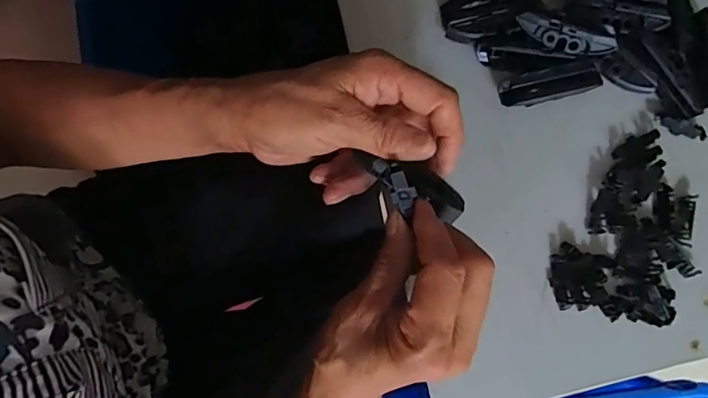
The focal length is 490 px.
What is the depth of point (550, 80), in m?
0.34
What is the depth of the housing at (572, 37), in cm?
33.0
